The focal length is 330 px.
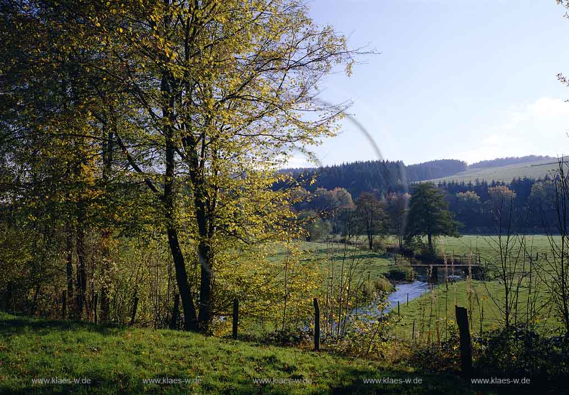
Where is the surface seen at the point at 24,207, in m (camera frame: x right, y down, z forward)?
(-6.69, 0.26, 8.53)

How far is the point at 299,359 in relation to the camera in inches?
296

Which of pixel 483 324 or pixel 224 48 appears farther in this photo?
pixel 483 324

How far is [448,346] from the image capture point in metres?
7.47

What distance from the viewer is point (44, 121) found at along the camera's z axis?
853 cm

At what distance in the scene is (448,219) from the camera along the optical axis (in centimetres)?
4878

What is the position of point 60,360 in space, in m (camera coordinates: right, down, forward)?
(-4.47, 3.24, 6.60)

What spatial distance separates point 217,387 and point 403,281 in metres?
32.2

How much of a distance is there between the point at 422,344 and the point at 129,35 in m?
11.1

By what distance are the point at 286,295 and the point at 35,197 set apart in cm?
740

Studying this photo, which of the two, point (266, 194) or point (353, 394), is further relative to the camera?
point (266, 194)

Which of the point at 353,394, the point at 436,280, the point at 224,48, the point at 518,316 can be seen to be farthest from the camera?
the point at 436,280

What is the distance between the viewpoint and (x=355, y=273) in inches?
1160

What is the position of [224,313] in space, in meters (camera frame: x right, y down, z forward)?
(-2.10, 4.04, 11.53)

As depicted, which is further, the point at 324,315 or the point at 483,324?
the point at 483,324

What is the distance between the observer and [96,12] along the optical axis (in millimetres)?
8023

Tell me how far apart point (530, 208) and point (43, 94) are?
39.2ft

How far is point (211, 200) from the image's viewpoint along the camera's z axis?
11062 mm

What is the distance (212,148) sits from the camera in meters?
10.3

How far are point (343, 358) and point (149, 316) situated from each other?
1001 cm

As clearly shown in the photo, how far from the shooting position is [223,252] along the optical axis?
38.1 feet

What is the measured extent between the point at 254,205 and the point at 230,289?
10.1 ft

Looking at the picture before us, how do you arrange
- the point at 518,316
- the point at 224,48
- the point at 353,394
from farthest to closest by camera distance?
the point at 518,316 > the point at 224,48 > the point at 353,394
